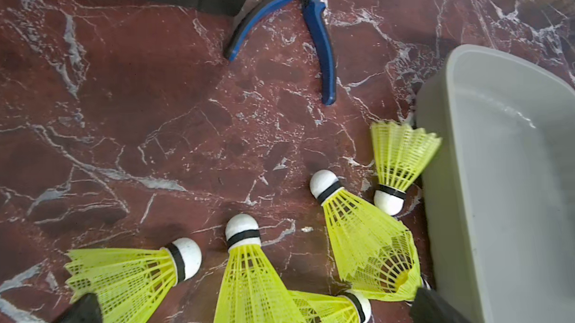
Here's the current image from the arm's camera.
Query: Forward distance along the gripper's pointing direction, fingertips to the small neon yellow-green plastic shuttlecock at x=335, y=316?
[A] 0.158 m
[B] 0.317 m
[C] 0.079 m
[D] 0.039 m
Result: C
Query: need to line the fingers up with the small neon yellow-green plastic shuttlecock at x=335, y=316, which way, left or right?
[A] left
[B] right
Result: B
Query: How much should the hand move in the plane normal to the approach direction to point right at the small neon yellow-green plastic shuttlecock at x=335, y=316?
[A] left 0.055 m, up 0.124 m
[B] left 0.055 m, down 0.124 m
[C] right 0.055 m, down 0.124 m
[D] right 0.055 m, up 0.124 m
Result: C
